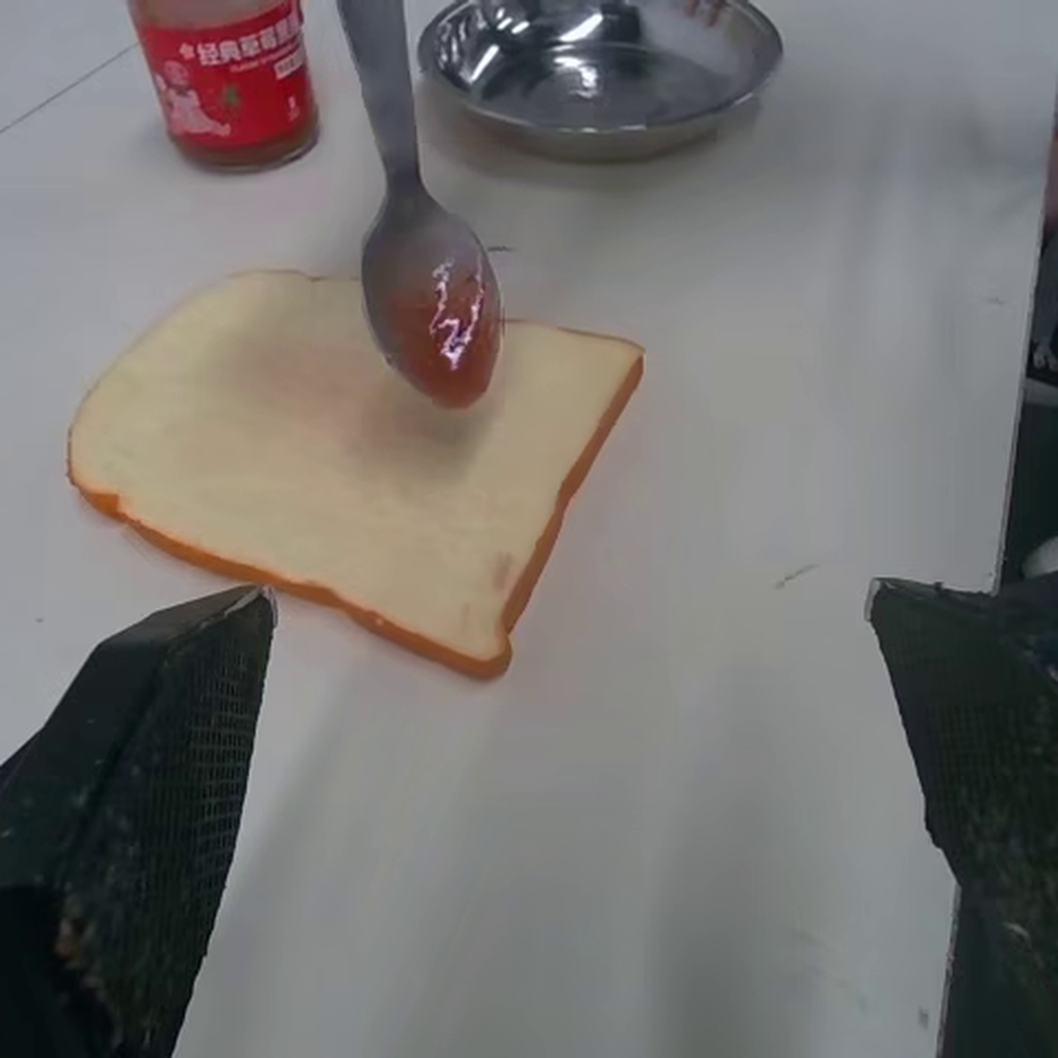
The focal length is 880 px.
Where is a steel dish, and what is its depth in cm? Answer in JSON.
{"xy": [600, 71], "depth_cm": 36.5}
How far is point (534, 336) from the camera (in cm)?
26.3
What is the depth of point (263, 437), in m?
0.24
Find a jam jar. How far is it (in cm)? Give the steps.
Position in the image: (232, 82)
Opposite edges: (153, 84), (311, 84)
Size in the image = 311 - 153 = 158 px
Real size ≈ 5.6 cm
Depth = focal length × real size / size in the image = 880 × 5.6 / 158 = 31.2 cm
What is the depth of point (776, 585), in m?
0.21
